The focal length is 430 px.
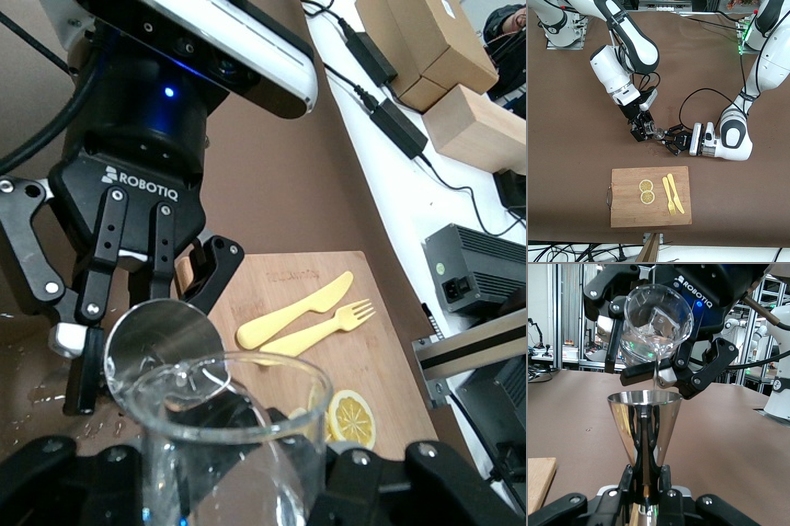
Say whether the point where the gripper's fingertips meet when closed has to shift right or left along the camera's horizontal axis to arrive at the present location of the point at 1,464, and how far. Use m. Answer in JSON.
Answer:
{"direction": "left", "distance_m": 0.055}

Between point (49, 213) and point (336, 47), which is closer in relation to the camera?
point (49, 213)

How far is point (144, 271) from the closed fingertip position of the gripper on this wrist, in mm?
96

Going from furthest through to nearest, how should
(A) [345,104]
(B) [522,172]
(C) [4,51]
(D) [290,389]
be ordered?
1. (B) [522,172]
2. (A) [345,104]
3. (C) [4,51]
4. (D) [290,389]

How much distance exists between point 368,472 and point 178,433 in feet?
0.16

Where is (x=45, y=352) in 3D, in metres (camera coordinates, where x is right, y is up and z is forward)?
(-0.153, -0.063, 0.303)

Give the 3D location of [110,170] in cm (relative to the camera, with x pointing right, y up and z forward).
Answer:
(-7.6, 4.6, 21.5)

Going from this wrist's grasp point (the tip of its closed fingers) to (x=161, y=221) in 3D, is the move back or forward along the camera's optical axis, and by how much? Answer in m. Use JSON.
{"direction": "forward", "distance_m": 0.056}

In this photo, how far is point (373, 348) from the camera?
0.45 meters

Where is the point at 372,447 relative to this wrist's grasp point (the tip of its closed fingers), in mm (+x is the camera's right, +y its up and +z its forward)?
(104, -110, 221)

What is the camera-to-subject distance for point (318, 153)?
58.8cm

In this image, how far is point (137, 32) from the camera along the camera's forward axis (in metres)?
0.18

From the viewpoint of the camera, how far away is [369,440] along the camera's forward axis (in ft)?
1.27

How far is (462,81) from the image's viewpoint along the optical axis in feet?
2.57

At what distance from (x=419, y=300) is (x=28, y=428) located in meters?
0.45

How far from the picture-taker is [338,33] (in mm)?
809

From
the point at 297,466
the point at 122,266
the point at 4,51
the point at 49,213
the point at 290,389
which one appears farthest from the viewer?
the point at 4,51

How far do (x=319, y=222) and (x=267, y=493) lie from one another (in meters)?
0.43

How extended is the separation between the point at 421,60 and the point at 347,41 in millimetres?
144

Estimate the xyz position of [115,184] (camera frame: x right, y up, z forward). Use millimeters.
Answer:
(-73, 39, 215)

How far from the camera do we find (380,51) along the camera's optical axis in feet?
2.78

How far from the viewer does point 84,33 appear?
8.52 inches

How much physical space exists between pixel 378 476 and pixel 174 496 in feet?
0.16

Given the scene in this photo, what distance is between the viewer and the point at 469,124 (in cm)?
76.1

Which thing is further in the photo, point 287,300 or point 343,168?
point 343,168

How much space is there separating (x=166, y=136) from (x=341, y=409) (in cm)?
28.6
